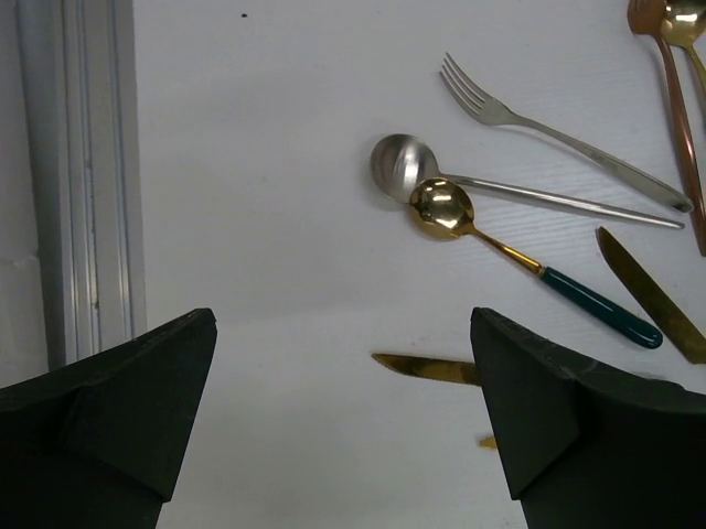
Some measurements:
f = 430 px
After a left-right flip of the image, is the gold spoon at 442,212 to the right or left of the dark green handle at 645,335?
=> Right
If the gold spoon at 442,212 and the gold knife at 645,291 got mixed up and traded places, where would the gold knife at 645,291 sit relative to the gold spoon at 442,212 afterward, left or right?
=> Left
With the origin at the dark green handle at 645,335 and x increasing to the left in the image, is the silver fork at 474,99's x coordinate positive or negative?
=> Positive
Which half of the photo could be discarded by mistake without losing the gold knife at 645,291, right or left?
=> Left
